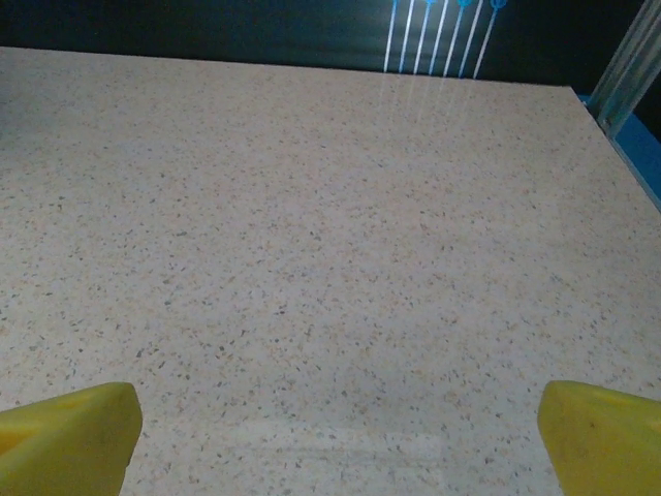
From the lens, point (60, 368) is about 228 mm away.
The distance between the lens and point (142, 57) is 481 mm.
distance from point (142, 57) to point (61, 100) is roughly 117 mm
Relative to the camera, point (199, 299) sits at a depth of 264 mm.
